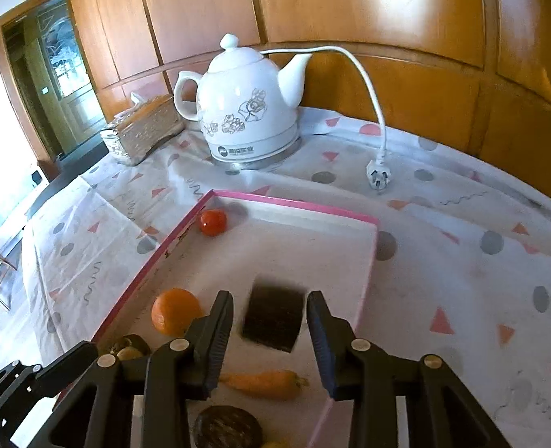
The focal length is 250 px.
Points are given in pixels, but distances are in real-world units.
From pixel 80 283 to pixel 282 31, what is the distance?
0.50m

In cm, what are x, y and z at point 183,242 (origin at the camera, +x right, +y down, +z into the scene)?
(-9.4, 1.9, 24.3)

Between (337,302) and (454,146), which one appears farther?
(454,146)

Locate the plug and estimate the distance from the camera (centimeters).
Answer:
[376, 179], 28.6 centimeters

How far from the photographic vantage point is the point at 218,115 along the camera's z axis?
1.002 ft

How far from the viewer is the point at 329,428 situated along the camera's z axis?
122 mm

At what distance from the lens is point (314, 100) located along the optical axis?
40.8cm

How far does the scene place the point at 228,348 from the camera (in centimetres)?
17.3

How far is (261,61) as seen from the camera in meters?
0.29

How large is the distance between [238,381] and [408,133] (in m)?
0.37

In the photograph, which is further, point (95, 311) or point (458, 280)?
point (95, 311)

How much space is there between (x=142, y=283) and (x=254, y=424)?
6.15 inches

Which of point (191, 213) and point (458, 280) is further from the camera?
point (191, 213)

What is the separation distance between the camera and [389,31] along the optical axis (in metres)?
0.25

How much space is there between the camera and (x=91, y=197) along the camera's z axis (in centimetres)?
40.1

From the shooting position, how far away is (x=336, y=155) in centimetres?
34.9

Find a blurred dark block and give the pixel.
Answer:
(274, 319)

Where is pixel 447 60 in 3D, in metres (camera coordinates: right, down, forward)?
(0.240, -0.228, 0.228)

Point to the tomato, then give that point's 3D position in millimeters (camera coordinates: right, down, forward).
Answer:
[213, 222], at (-64, -1, 251)

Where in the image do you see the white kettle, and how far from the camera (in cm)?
(248,110), 29.6 cm

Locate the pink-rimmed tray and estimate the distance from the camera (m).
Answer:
(287, 205), 0.247 m

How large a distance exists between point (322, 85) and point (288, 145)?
0.447 feet
